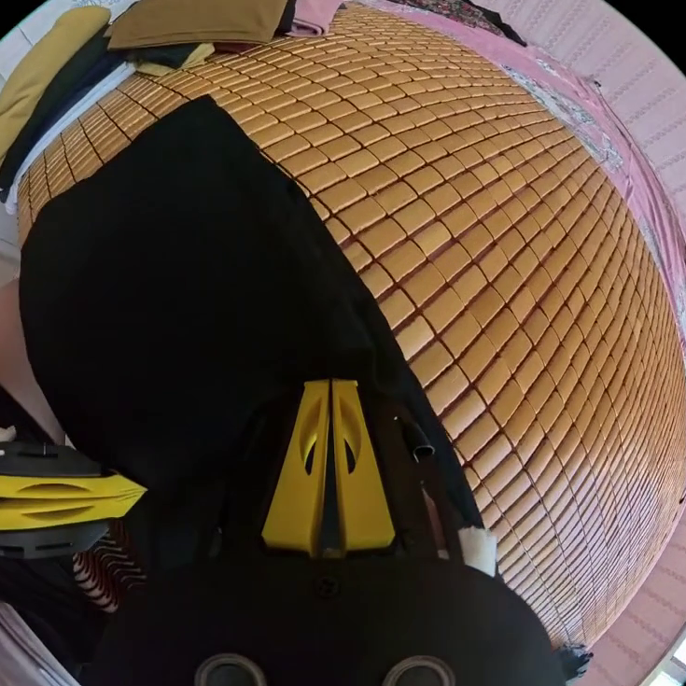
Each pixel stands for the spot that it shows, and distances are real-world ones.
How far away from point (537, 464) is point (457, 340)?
14.2 centimetres

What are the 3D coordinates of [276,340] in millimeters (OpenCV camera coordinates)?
(-42, -2, 164)

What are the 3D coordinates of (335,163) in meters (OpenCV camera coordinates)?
(-0.005, -0.156, 0.201)

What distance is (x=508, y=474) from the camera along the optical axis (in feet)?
0.590

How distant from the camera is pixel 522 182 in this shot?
0.234 m

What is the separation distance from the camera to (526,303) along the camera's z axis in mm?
209

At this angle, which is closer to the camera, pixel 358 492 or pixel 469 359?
pixel 358 492

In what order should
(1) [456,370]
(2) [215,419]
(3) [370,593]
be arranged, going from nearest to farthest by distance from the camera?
1. (3) [370,593]
2. (2) [215,419]
3. (1) [456,370]

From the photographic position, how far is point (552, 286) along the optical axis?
0.716 ft

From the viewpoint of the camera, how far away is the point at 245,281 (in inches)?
6.57

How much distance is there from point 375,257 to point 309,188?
79mm

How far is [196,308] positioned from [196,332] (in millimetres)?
17

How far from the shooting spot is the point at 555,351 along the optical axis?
20.7 cm

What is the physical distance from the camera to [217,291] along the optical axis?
0.162 metres

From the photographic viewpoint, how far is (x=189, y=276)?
0.161 m

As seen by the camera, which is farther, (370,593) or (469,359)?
(469,359)

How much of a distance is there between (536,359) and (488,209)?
0.147 metres

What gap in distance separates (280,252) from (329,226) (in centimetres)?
4.4

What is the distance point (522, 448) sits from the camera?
185mm

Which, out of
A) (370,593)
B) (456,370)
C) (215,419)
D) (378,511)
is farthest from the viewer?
(456,370)

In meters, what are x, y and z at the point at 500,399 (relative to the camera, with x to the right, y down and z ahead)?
(0.130, 0.042, 0.189)

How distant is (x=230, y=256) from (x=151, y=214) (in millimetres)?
85

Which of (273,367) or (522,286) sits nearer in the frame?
(273,367)
